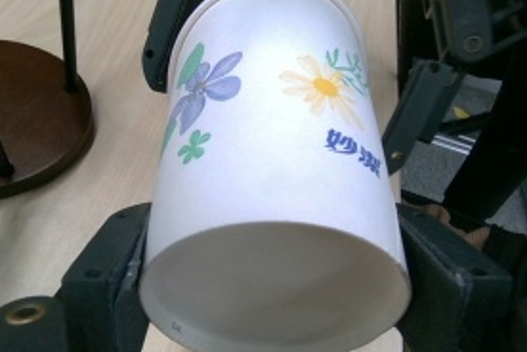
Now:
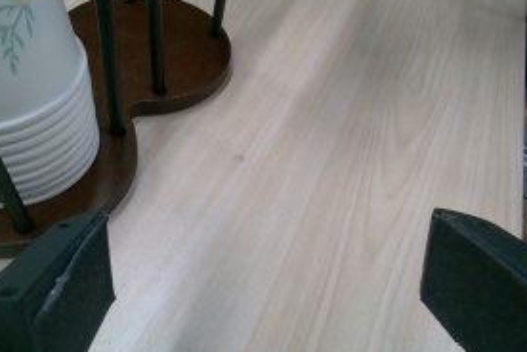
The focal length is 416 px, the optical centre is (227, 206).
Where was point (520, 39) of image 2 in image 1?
[392, 56]
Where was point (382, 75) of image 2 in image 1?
hidden
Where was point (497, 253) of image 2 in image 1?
on the gripper
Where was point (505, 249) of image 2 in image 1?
on the gripper
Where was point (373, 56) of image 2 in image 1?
hidden
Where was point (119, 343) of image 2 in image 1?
out of view
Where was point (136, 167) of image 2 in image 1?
out of view
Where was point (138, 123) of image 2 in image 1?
out of view
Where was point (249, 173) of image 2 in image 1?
hidden
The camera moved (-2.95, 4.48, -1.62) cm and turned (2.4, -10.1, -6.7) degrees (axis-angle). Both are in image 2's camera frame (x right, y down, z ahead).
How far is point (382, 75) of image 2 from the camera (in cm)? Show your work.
Match in image 1: hidden, so can't triangulate
Estimated depth ≈ 27.8 cm
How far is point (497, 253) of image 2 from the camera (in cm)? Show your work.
Match in image 1: it moves with the camera, so can't triangulate
Estimated depth ≈ 7.6 cm
